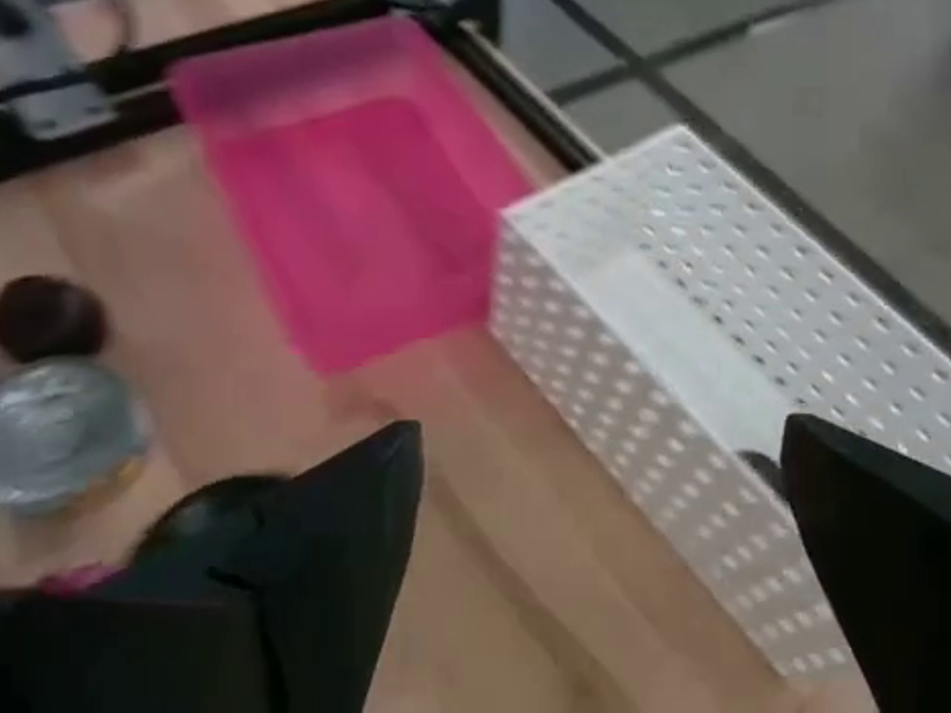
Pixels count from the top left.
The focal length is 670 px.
### What is the lateral distance, with direction, from the gripper tips to the dark round fruit located at 49,314? Use a full sentence.
Lining my fingers up with the dark round fruit located at 49,314 takes a sideways move of 29 cm to the left.

### How far does the hand have to reach forward to get level with the dark round fruit located at 49,314? Use a full sentence.
The dark round fruit located at 49,314 lies ahead of the gripper tips, along the gripper axis, by 25 cm.

